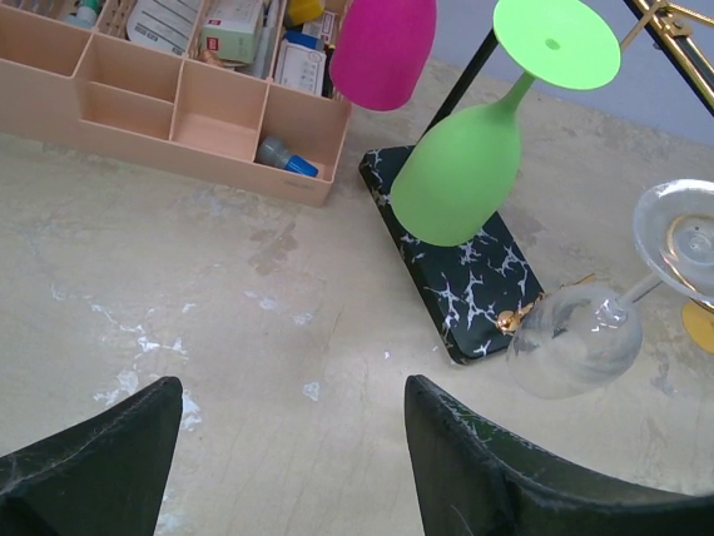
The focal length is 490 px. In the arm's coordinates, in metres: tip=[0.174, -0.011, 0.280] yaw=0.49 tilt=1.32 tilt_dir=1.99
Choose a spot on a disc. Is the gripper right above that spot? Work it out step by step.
Disc: at (559, 40)
Going straight down, the gripper lands at: (215, 491)
Offset right in the picture ≈ 0.142 m
Offset up in the picture ≈ 0.204 m
Picture right, in the arm's axes = (cos(yaw), sin(yaw)) = (cos(0.49), sin(0.49)) = (0.882, 0.471)
Picture up, in the arm's axes = (-sin(yaw), cos(yaw)) = (-0.471, 0.882)
Move = offset right × picture right + offset up × picture up = 0.142 × (0.882, 0.471) + 0.204 × (-0.471, 0.882) = (0.029, 0.247) m
Goal = tip + move = (0.174, -0.011) + (0.029, 0.247) = (0.203, 0.236) m
Length of the move = √(0.029² + 0.247²) = 0.249 m
Lined up (within 0.02 m)? 0.249 ≥ 0.02, so no
